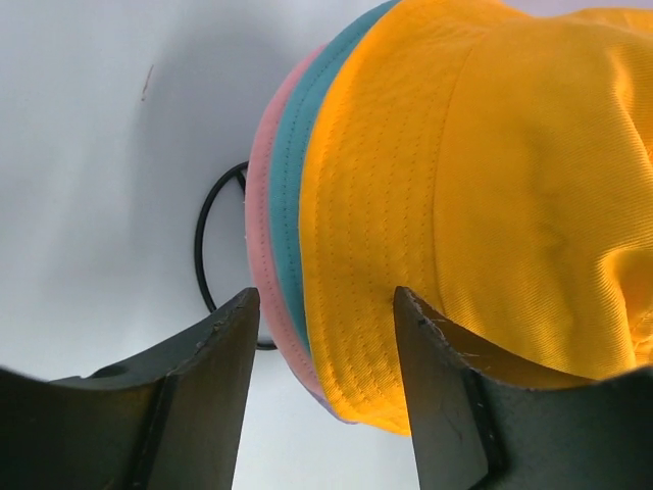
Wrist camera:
Increasing the gripper's distance from the pink fabric bucket hat at (260, 204) requires a lateral move to the right.
Horizontal side of the fingertips where the teal fabric bucket hat at (291, 194) appears: left
